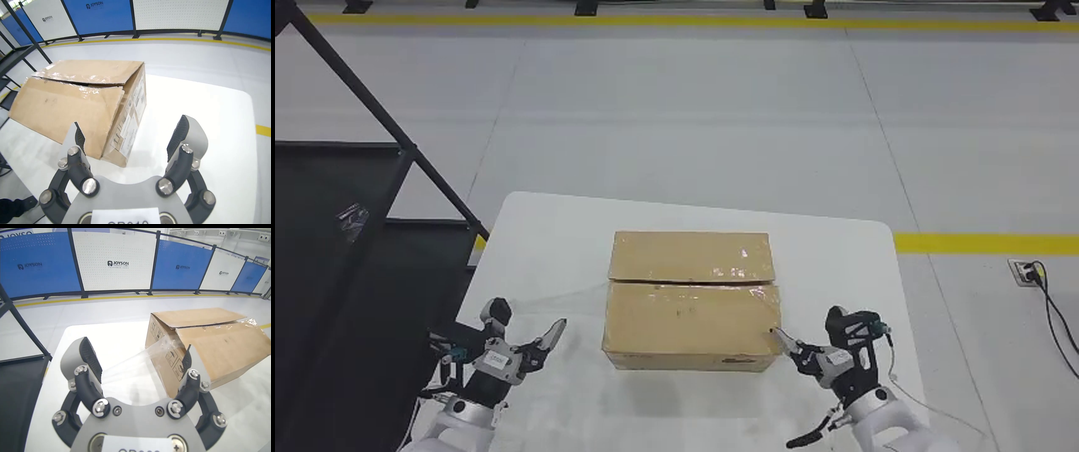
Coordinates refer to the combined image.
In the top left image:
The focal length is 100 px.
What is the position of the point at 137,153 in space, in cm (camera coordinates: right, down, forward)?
(1.3, 11.9, 30.1)

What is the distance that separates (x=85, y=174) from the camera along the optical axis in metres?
0.07

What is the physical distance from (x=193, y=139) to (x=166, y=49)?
6.558 feet

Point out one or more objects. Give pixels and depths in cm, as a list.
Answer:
- box (70, 102): 20.4 cm

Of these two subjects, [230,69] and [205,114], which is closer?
[205,114]

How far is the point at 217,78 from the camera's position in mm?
1183

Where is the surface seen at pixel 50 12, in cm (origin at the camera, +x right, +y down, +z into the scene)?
(-175.8, -215.4, 191.4)

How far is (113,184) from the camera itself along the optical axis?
0.197 ft

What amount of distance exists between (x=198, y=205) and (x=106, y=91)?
0.607 ft

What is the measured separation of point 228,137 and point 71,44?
312.4 centimetres

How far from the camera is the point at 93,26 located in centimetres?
205.0

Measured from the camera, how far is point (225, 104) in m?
0.33

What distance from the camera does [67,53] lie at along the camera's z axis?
6.801ft

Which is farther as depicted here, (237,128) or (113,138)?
(237,128)

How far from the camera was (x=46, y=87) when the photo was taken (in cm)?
23.8

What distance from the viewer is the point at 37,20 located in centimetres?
208.8

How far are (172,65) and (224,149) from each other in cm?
143.9

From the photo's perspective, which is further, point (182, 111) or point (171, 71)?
point (171, 71)
